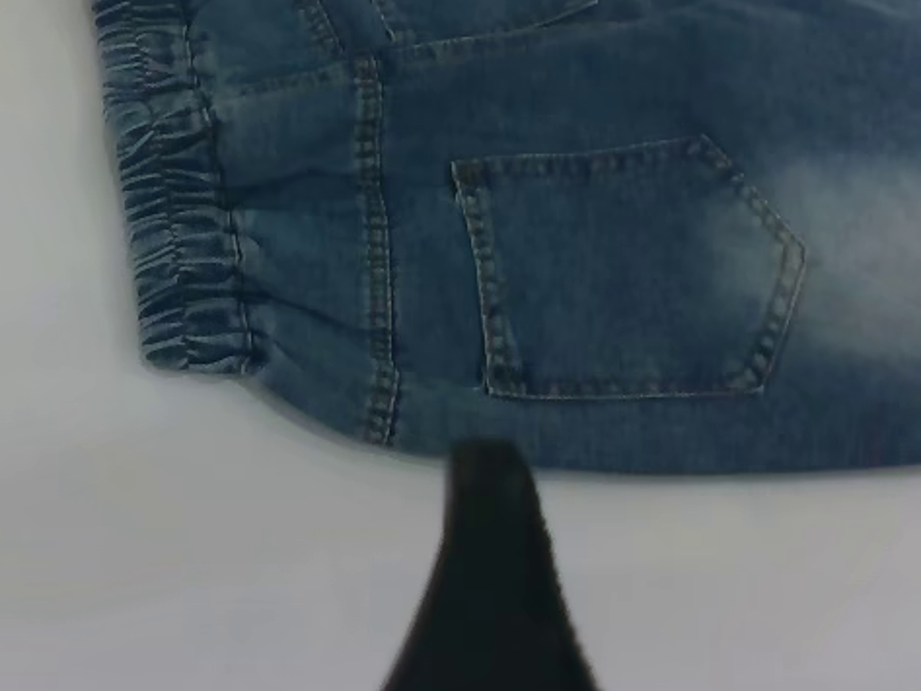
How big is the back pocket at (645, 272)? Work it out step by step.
True size ≈ 13.9 cm
Edges: (480, 289), (805, 256)
Apparent size = √((805 - 480)² + (289 - 256)²) = 327 px
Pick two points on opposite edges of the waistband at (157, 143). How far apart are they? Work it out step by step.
True size ≈ 4.2 cm
Edges: (117, 150), (213, 134)
Apparent size = √((213 - 117)² + (150 - 134)²) = 97 px
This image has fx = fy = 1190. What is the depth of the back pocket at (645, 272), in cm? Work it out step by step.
Depth = focal length · true size / apparent size = 1190 · 13.9 / 327 = 50.6 cm
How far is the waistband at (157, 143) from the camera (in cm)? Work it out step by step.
Depth = focal length · true size / apparent size = 1190 · 4.2 / 97 = 51.5 cm
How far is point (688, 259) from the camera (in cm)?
50.0
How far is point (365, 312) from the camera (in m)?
0.482
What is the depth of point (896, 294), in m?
0.499
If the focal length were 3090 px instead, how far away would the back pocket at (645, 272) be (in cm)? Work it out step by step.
Depth = focal length · true size / apparent size = 3090 · 13.9 / 327 = 131.3 cm
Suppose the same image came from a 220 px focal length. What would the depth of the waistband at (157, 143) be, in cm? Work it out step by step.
Depth = focal length · true size / apparent size = 220 · 4.2 / 97 = 9.5 cm
